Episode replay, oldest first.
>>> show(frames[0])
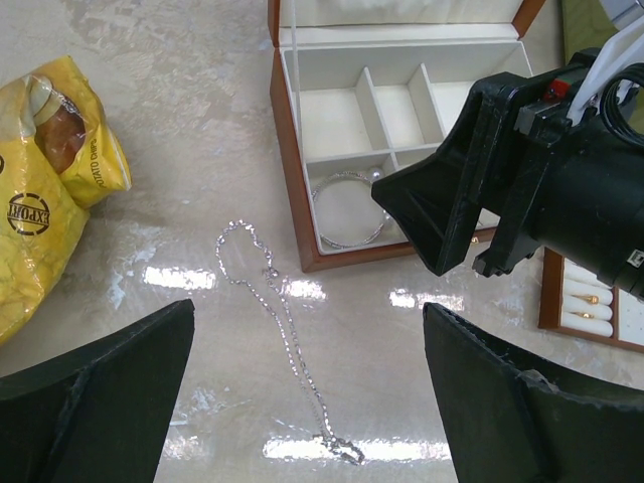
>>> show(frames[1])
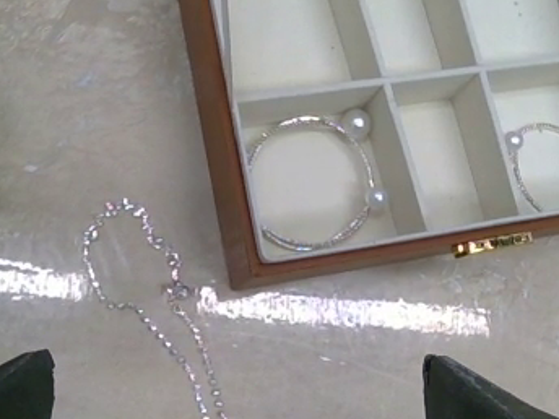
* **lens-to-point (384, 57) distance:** 35.6 cm.
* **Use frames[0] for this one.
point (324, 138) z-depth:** 35.6 cm.
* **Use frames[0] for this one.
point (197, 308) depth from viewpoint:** 30.9 cm.
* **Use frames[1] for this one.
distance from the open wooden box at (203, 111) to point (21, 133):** 8.9 cm.
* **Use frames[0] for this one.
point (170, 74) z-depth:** 34.3 cm.
